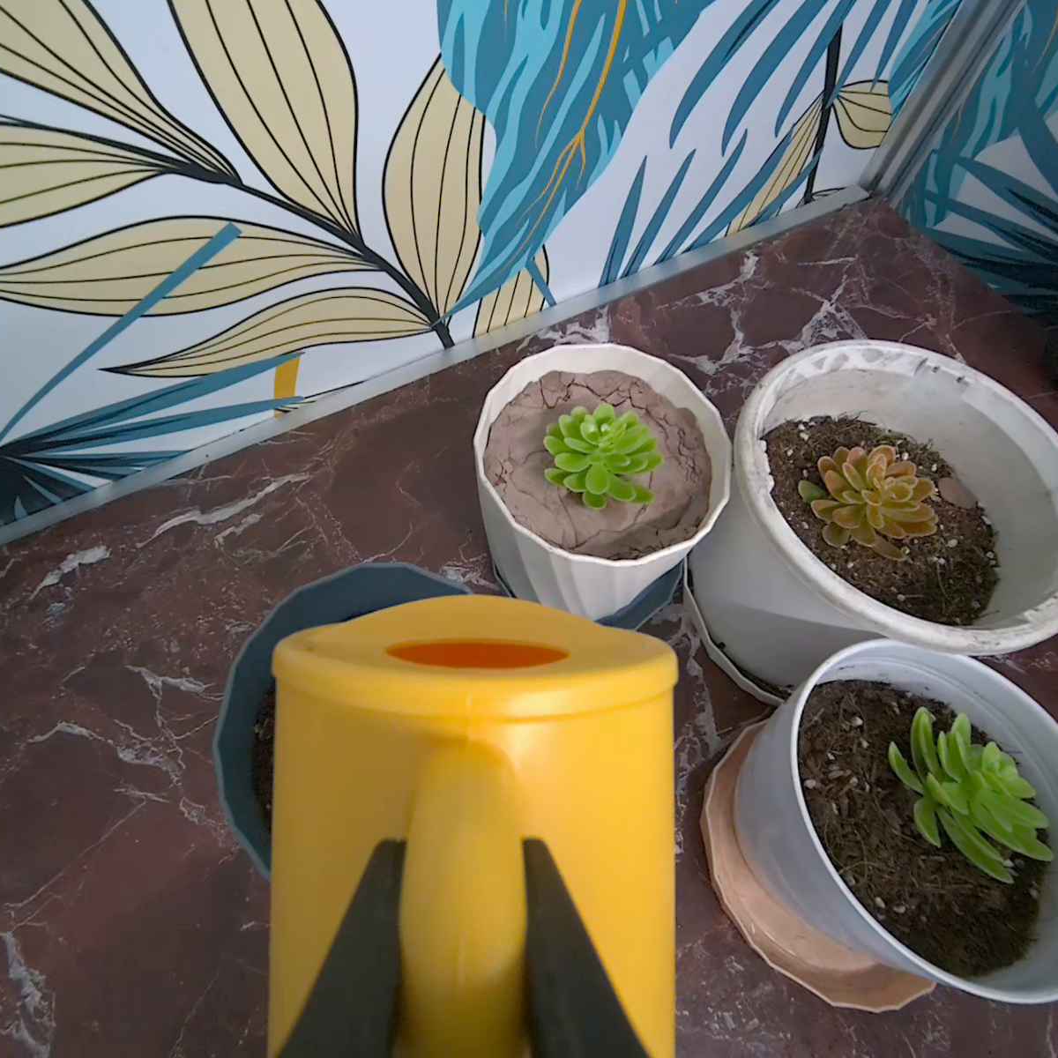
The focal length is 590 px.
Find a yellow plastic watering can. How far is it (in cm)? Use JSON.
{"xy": [473, 831], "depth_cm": 7.8}
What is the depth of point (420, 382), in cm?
52.8
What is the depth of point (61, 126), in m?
0.301
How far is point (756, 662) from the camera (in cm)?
37.0
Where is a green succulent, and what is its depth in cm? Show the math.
Location: (966, 780)
Endpoints: (931, 844), (1010, 756)
Apparent size = √((1010 - 931)² + (844 - 756)²) = 118 px
Actual size ≈ 6.1 cm
Depth = focal length · actual size / apparent size = 590 · 6.1 / 118 = 30.5 cm
